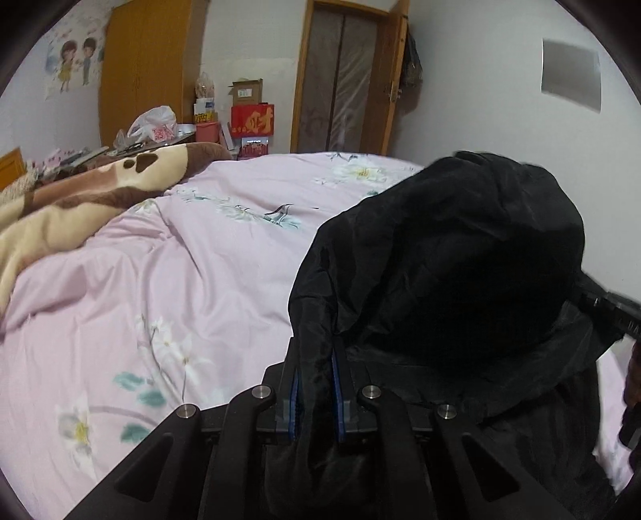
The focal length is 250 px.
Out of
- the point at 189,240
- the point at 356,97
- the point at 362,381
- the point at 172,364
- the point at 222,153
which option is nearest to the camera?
the point at 362,381

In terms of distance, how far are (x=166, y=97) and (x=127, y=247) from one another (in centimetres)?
168.8

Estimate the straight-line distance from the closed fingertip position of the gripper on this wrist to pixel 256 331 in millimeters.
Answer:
138

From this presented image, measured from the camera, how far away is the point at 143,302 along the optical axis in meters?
0.252

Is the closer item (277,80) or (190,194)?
(190,194)

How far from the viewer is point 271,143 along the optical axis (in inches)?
79.57

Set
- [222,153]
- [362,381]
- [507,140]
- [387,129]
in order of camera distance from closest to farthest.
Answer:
[362,381] → [222,153] → [507,140] → [387,129]

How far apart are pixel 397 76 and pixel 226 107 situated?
4.689ft

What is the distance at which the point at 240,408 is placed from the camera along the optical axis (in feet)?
0.219

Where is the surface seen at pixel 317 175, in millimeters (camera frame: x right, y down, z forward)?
(-6, -280, 629)

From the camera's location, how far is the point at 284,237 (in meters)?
0.369

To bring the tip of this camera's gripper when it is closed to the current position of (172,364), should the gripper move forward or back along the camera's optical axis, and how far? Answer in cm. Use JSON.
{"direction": "forward", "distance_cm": 7.4}

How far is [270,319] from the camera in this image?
0.262m

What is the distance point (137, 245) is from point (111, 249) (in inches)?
1.81

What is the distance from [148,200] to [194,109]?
1704mm

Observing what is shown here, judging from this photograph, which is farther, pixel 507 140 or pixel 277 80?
pixel 277 80

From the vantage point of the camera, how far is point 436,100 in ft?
4.459

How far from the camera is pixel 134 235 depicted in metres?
0.339

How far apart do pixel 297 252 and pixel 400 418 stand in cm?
30.0

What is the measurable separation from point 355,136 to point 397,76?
1.116 metres

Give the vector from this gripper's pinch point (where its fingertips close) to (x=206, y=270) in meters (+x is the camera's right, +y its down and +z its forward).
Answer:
(-0.152, -0.046, 0.177)

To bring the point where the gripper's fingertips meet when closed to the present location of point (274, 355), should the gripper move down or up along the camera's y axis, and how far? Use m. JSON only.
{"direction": "down", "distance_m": 0.041}

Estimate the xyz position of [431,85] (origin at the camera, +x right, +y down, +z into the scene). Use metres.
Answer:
(0.886, -1.534, 1.347)

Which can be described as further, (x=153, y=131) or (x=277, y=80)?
(x=277, y=80)

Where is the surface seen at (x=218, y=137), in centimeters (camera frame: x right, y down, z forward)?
(-84.6, -118.7, 170.6)

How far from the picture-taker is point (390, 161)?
2.757 ft

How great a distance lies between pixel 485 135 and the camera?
3.433 ft
